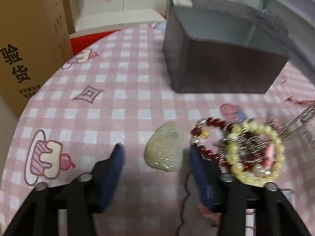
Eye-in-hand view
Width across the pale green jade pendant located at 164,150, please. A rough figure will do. 3 cm
